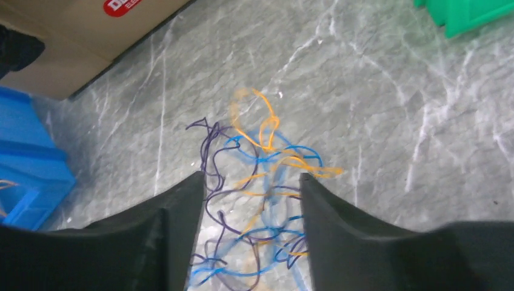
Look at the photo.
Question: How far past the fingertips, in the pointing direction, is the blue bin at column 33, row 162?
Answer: Looks like 108 millimeters.

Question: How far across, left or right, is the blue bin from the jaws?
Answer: Just about 278 millimeters left.

